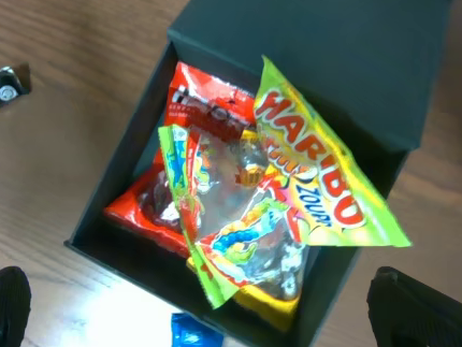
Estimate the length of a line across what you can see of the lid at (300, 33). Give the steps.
Real size ≈ 20.0 cm
Edge pixels: (185, 7), (438, 65)
Size in pixels = sqrt((438 - 185)^2 + (65 - 7)^2) = 260 px
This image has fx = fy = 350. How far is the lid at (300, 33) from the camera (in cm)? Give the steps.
Distance = focal length * real size / size in pixels = 350 * 20.0 / 260 = 26.9 cm
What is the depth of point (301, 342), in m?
0.263
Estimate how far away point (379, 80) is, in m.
0.259
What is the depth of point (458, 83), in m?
0.316
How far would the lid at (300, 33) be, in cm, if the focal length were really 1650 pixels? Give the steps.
Distance = focal length * real size / size in pixels = 1650 * 20.0 / 260 = 126.9 cm
